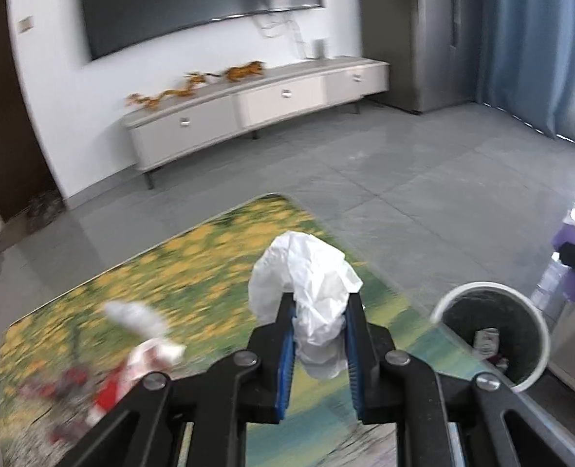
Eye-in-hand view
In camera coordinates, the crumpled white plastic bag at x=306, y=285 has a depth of 0.12 metres.
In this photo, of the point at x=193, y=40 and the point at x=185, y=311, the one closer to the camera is the point at x=185, y=311.
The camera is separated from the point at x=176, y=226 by 1.27 metres.
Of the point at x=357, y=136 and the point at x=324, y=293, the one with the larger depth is the point at x=357, y=136.
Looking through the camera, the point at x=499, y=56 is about 1.64 metres away.
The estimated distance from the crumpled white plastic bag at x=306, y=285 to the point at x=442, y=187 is 1.32 metres.
